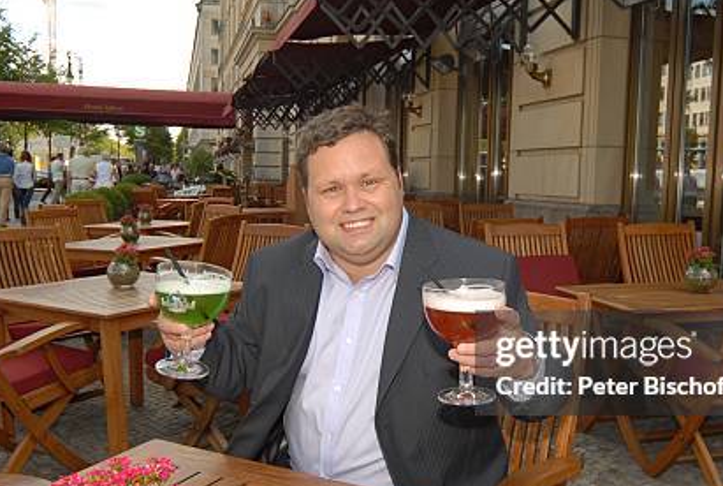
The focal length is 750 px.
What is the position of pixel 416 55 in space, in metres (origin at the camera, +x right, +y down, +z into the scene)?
(0.93, -3.20, 12.82)

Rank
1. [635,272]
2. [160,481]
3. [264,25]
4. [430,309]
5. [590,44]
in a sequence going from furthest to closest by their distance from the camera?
[264,25]
[590,44]
[635,272]
[430,309]
[160,481]

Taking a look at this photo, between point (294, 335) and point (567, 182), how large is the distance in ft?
23.2

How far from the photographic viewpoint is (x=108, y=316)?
11.6 ft

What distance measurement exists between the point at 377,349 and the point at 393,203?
0.41 meters

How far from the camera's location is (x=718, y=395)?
3.40 meters

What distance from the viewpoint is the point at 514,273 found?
211cm

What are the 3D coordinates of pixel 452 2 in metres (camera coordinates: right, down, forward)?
(1.09, -2.85, 8.90)

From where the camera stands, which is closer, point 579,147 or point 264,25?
point 579,147

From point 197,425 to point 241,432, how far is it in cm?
210

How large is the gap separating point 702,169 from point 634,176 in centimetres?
105

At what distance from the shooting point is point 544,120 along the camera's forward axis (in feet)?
29.9

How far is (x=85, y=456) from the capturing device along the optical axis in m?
4.14

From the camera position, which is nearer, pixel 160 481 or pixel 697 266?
pixel 160 481

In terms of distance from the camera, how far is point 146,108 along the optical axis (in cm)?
2519

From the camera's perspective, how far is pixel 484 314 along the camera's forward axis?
156 cm

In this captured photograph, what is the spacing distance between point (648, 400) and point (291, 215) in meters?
5.48

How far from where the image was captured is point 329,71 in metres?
13.4

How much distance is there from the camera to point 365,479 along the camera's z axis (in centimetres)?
198

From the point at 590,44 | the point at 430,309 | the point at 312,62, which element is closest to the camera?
the point at 430,309

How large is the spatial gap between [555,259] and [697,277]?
913 mm

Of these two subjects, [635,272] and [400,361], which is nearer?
[400,361]

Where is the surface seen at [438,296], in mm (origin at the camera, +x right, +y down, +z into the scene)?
(168, 116, 1628)
